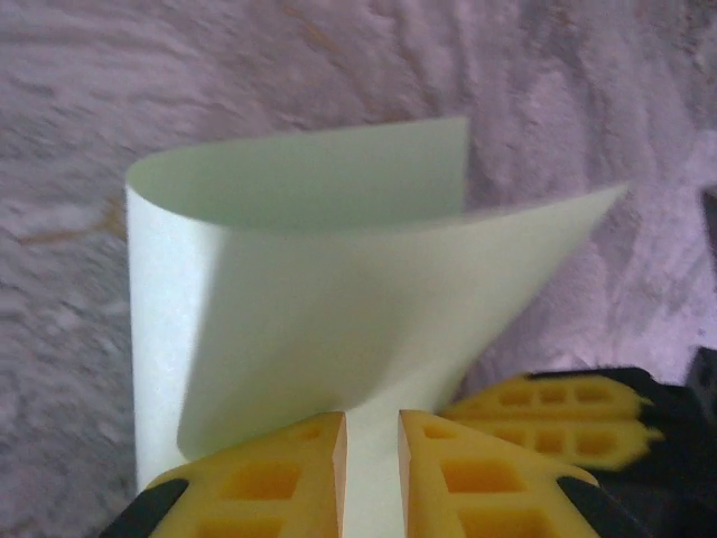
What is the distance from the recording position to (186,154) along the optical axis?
0.229 ft

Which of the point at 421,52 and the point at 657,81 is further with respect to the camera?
the point at 657,81

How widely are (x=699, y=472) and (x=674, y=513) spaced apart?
11 mm

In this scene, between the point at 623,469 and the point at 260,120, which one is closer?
the point at 260,120

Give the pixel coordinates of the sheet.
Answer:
(335, 291)

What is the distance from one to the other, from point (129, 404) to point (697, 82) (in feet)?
1.043

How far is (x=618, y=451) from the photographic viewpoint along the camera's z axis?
109mm

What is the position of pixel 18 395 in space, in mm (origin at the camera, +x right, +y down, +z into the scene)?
(-50, 18, 63)

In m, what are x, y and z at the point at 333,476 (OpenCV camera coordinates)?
(-0.005, 0.031, 0.066)

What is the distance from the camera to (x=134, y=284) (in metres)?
0.068

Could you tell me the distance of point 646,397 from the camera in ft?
0.416

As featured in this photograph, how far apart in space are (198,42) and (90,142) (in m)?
0.022

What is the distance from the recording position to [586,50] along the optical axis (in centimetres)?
15.1

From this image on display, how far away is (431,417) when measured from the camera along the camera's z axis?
0.084 m

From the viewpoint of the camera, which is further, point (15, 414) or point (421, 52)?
point (421, 52)

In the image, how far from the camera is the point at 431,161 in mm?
111

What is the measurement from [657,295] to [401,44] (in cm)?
32.7

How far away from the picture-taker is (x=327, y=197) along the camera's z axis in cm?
9.2
